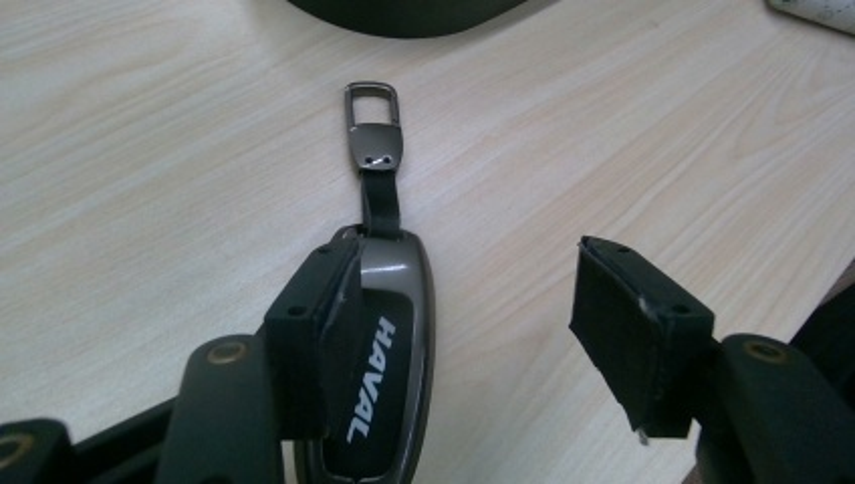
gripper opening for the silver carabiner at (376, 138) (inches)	0.8
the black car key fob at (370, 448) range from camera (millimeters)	122
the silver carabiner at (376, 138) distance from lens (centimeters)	16.5
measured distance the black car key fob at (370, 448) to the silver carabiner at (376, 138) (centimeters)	10.6
